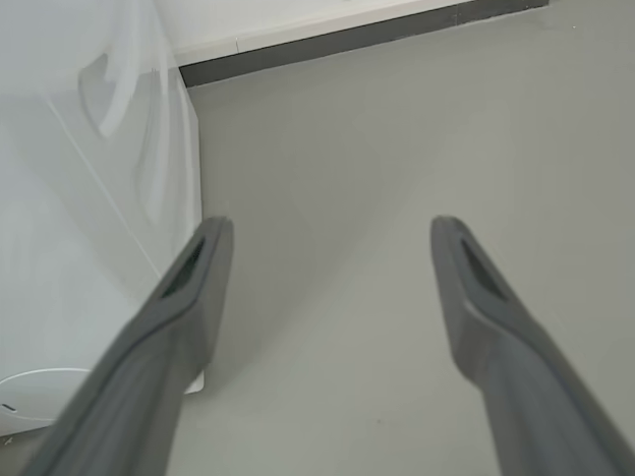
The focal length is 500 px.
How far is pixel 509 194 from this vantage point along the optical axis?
638 millimetres

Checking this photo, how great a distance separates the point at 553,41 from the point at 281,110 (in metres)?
0.476

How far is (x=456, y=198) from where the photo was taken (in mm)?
647

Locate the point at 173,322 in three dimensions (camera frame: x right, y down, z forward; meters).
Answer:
(-0.024, 0.014, 0.084)

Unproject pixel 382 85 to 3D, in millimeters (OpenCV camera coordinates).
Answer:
(107, -254, 817)

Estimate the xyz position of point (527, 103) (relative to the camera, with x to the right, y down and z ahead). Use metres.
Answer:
(0.316, -0.204, 0.738)

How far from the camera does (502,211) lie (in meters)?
0.624

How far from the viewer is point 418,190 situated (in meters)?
0.666

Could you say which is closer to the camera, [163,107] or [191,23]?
[163,107]

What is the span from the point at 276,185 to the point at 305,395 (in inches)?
12.06

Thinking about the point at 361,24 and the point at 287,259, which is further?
the point at 361,24

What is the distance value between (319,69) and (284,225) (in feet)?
1.165

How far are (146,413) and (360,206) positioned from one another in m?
0.599

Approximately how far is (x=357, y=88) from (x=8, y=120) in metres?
0.641

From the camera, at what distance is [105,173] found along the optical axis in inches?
14.37

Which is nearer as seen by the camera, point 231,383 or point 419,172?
point 231,383

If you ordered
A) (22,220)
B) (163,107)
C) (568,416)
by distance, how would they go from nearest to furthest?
1. (568,416)
2. (22,220)
3. (163,107)

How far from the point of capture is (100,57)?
411mm

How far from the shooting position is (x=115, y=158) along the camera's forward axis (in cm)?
39.5

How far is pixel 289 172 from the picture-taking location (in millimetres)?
723

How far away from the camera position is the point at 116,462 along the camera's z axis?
6.6 cm

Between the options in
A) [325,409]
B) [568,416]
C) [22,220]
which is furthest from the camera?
[325,409]

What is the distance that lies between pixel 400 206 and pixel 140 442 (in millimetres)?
601
